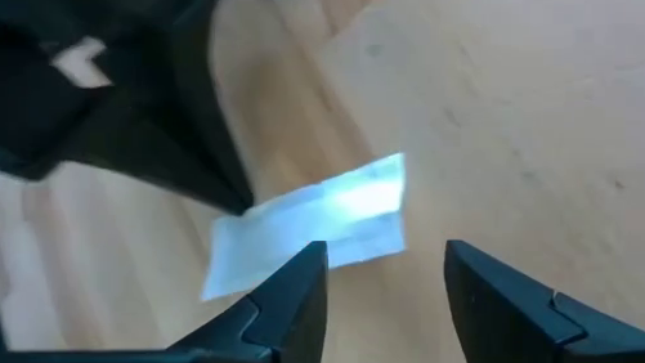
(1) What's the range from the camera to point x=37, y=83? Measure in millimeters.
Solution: It's roughly 106 millimeters from the lens.
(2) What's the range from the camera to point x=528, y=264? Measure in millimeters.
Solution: It's roughly 111 millimeters from the lens.
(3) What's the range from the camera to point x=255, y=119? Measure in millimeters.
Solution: It's roughly 171 millimeters from the lens.
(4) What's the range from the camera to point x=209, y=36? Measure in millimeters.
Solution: It's roughly 135 millimeters from the lens.
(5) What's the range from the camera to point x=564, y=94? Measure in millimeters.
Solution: It's roughly 109 millimeters from the lens.
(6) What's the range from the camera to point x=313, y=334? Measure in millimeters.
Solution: It's roughly 87 millimeters from the lens.
